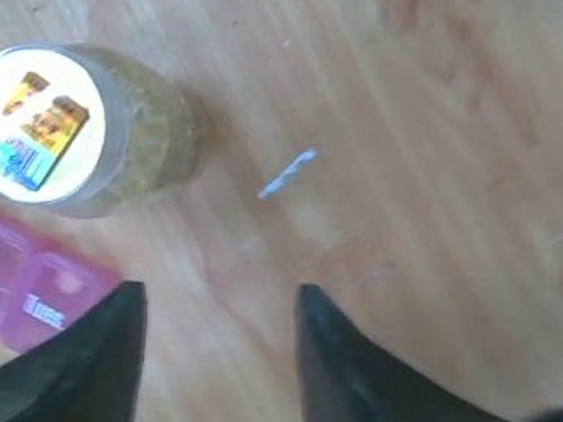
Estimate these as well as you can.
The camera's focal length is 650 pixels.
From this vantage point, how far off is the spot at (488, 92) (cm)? Approximately 23.7 cm
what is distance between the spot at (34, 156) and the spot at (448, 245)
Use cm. Approximately 15.1 cm
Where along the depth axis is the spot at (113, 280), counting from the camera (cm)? Approximately 24.9 cm
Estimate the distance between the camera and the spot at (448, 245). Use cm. Approximately 24.2 cm
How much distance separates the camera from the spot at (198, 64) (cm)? Approximately 24.4 cm
